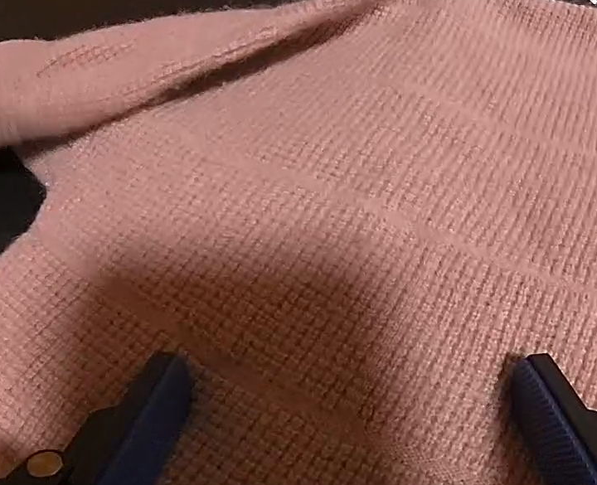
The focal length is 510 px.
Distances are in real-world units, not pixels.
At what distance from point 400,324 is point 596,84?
0.413ft

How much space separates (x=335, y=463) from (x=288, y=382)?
2.2cm

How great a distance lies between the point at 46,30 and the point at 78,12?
25 mm

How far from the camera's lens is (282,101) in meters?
0.169

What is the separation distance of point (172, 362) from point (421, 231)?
0.073 meters

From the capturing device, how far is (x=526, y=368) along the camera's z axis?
0.327 ft

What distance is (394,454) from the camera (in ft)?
0.331

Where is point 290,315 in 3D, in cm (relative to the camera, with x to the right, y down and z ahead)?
(-0.2, 1.8, 12.3)

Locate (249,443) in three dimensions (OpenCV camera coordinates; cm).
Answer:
(-1.1, 4.4, 10.5)

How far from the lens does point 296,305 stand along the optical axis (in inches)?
4.90

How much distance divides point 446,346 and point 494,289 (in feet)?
0.068

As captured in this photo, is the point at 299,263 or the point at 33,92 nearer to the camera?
the point at 299,263

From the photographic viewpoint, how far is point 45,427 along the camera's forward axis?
0.107m

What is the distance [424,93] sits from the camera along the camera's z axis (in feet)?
0.543

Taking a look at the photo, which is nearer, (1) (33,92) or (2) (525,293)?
(2) (525,293)

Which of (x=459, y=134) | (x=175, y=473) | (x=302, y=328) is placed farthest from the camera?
(x=459, y=134)

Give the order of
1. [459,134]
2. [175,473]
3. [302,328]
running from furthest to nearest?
[459,134] → [302,328] → [175,473]

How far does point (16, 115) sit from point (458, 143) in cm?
15.8

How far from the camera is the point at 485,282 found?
0.123 meters

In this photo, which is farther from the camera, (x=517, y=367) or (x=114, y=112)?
(x=114, y=112)

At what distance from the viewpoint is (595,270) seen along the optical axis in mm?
121

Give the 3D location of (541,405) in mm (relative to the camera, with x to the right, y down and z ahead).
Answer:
(48, 33, 90)

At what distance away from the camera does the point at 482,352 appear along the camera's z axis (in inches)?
4.42
